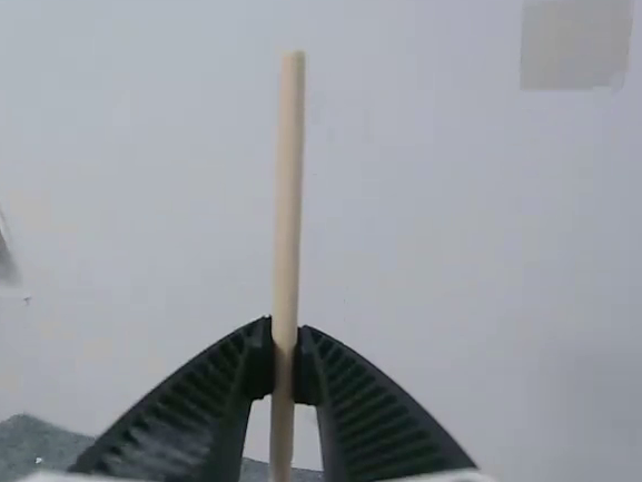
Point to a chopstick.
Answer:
[288, 188]

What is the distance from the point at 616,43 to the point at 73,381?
0.638 m

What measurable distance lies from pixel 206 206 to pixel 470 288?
239mm

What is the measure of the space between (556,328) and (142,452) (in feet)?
1.230

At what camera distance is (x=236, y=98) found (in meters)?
0.406

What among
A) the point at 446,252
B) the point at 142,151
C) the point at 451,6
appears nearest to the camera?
the point at 451,6

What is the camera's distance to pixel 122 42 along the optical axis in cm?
41.6

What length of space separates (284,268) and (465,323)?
1.067ft

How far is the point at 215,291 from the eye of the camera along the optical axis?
488mm

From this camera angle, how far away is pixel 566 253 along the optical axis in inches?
14.45

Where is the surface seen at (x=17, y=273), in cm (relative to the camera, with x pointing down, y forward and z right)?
(3.6, 56.5, -34.1)

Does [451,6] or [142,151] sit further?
[142,151]

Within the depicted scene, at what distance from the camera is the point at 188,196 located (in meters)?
0.455

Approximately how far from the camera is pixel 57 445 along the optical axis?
597mm

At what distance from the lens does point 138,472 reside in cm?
7.8

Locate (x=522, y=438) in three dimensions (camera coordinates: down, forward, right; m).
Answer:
(0.168, 0.434, 0.172)

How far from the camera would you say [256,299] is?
47.6 centimetres

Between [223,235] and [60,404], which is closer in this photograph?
[223,235]
